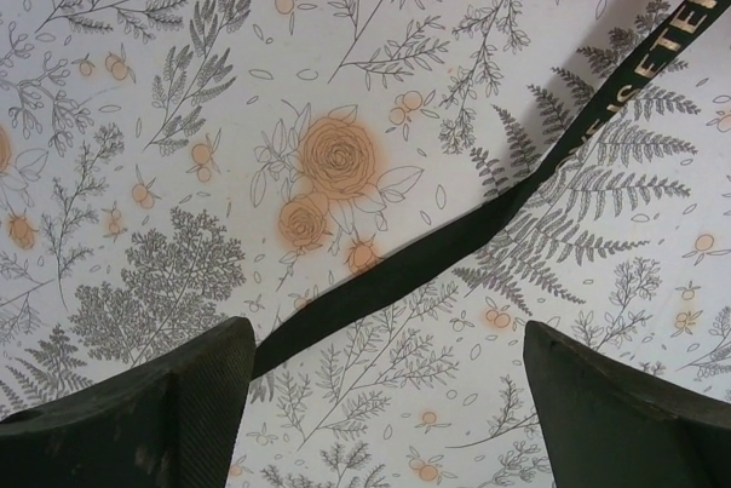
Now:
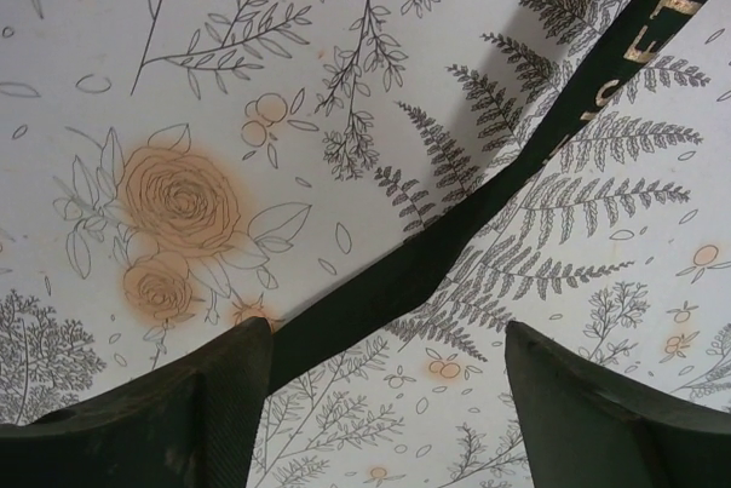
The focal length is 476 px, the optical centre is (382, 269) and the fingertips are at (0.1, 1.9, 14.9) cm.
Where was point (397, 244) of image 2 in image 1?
[477, 205]
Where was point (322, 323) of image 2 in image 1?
[412, 263]
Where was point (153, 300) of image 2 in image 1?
[296, 230]
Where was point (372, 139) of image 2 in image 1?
[472, 128]
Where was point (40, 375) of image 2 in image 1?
[196, 283]
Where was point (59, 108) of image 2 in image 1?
[282, 87]
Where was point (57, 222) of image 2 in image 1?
[252, 162]
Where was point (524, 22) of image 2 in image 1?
[578, 62]
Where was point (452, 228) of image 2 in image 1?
[515, 196]
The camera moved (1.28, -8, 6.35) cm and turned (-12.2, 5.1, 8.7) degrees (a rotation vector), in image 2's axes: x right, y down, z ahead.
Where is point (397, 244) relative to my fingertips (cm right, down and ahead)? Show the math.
Match in image 1: (477, 205)
Lens distortion: small
Corrected for the turn = (477, 205) rotated by (12.2, -5.1, -8.7) degrees = (419, 88)
Disparity in y = 88 - 244 = -156 px
Pixels from centre = 88 - 269 = -181 px
Depth = (focal length · move down - pixels from centre · move ahead) / disparity = (476 · (-8) - (-181) · 6.35) / (-156) = (-3808 - (-1149.35)) / (-156) = -2658.65 / (-156) = 17.0 cm
Right of the camera = (x - centre x) · depth / focal length = (397 - 382) · 17.0 / 476 = 0.5 cm
Down from the camera = (y - centre y) · depth / focal length = (244 - 269) · 17.0 / 476 = -0.9 cm
Offset = (right, down, depth) - fingertips = (0.5, -0.9, 17.0) - (0.1, 1.9, 14.9) = (0.4, -2.8, 2.1) cm
If I closed now, would that point be between the fingertips? no
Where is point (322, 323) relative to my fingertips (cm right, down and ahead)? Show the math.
Match in image 1: (412, 263)
Lens distortion: small
Corrected for the turn = (412, 263) rotated by (12.2, -5.1, -8.7) degrees = (361, 159)
Disparity in y = 159 - 323 = -164 px
Pixels from centre = 159 - 269 = -110 px
Depth = (focal length · move down - pixels from centre · move ahead) / disparity = (476 · (-8) - (-110) · 6.35) / (-164) = (-3808 - (-698.5)) / (-164) = -3109.5 / (-164) = 19.0 cm
Right of the camera = (x - centre x) · depth / focal length = (322 - 382) · 19.0 / 476 = -2.4 cm
Down from the camera = (y - centre y) · depth / focal length = (323 - 269) · 19.0 / 476 = 2.2 cm
Offset = (right, down, depth) - fingertips = (-2.4, 2.2, 19.0) - (0.1, 1.9, 14.9) = (-2.5, 0.3, 4.1) cm
If I closed now, would that point be between the fingertips? no
